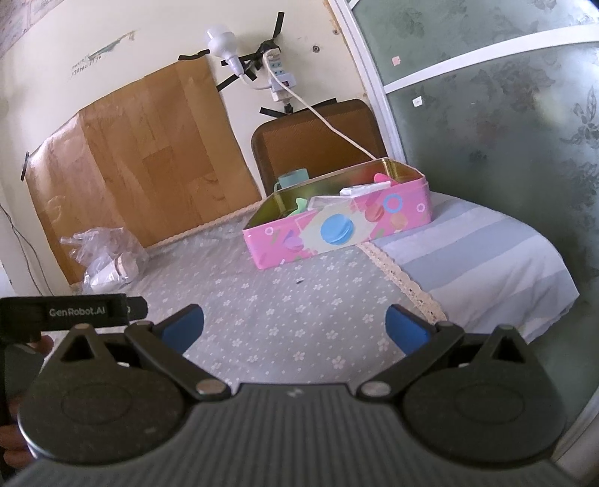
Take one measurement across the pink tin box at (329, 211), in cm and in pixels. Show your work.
Actual span: about 28.5 cm
Edge pixels: (243, 235), (428, 184)
Span in the image = sqrt((428 - 243)^2 + (235 - 184)^2) = 192 px
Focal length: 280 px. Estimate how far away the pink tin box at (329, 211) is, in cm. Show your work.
Distance from the camera = focal length * actual span / span in the image = 280 * 28.5 / 192 = 41.6 cm
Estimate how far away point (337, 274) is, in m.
0.337
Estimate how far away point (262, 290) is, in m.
0.368
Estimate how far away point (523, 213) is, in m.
0.355
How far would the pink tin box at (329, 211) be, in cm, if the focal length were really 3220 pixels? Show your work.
Distance from the camera = focal length * actual span / span in the image = 3220 * 28.5 / 192 = 478.0 cm
